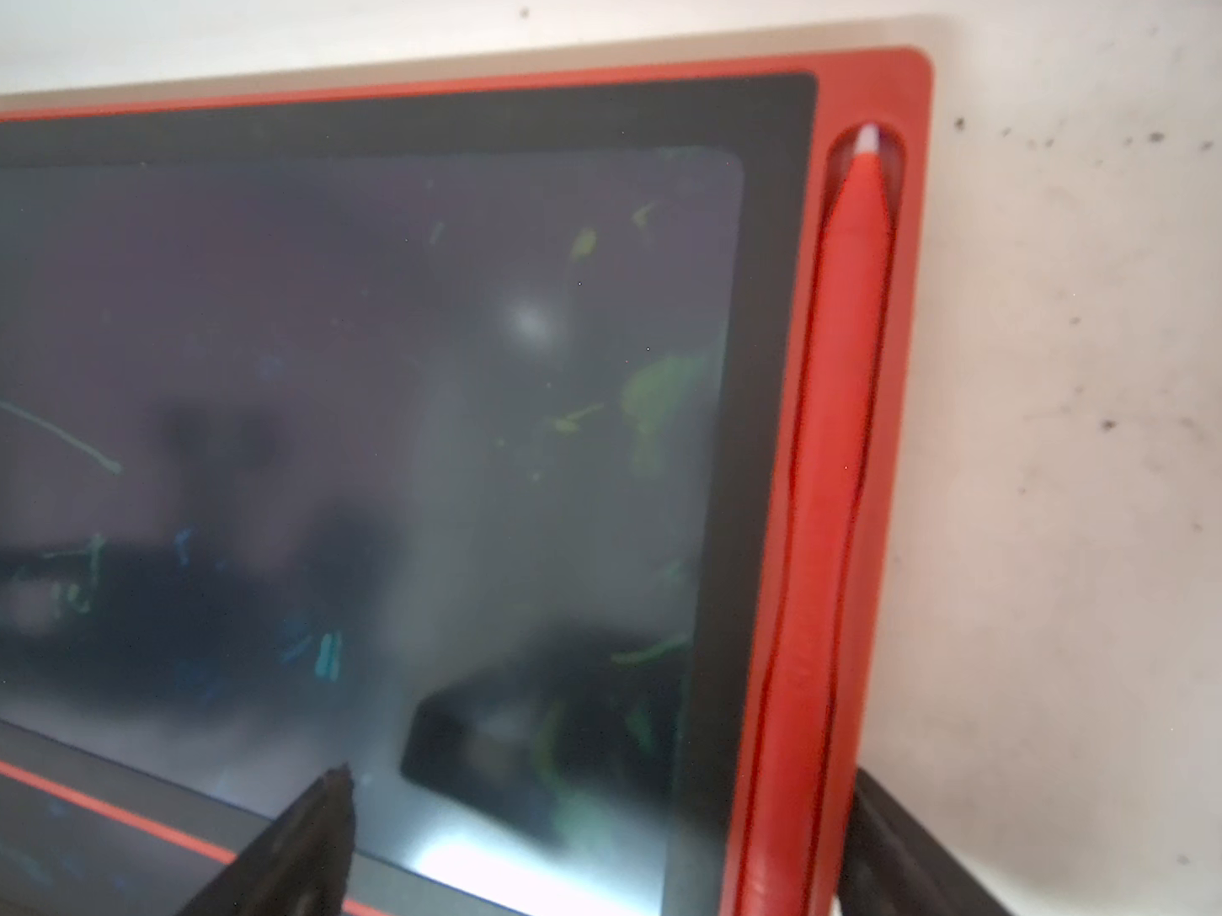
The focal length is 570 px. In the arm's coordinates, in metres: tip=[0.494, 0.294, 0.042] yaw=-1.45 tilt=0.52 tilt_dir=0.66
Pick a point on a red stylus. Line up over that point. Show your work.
Red stylus: at (856, 242)
Spot straight below the gripper: (589, 800)
Gap right in the image ≈ 0.040 m
Gap up in the image ≈ 0.083 m
Image right, in the arm's axes = (cos(yaw), sin(yaw)) = (cos(-1.45), sin(-1.45)) = (0.121, -0.993)
Image up, in the arm's axes = (-sin(yaw), cos(yaw)) = (0.993, 0.121)
Move = gap right * image right + gap up * image up = 0.040 * (0.121, -0.993) + 0.083 * (0.993, 0.121) = (0.087, -0.030) m
Goal = tip + move = (0.494, 0.294) + (0.087, -0.030) = (0.581, 0.264) m
Length of the move = sqrt(0.087^2 + (-0.030)^2) = 0.092 m
Lined up to begin with (within 0.02 m)? 0.092 >= 0.02, so no
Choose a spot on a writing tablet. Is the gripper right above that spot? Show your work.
Writing tablet: at (350, 371)
Spot straight below the gripper: (589, 800)
Gap right in the image ≈ -0.046 m
Gap up in the image ≈ 0.070 m
Image right, in the arm's axes = (cos(yaw), sin(yaw)) = (cos(-1.45), sin(-1.45)) = (0.121, -0.993)
Image up, in the arm's axes = (-sin(yaw), cos(yaw)) = (0.993, 0.121)
Move = gap right * image right + gap up * image up = -0.046 * (0.121, -0.993) + 0.070 * (0.993, 0.121) = (0.064, 0.054) m
Goal = tip + move = (0.494, 0.294) + (0.064, 0.054) = (0.558, 0.348) m
Length of the move = sqrt(0.064^2 + 0.054^2) = 0.084 m
Lined up (within 0.02 m)? 0.084 >= 0.02, so no
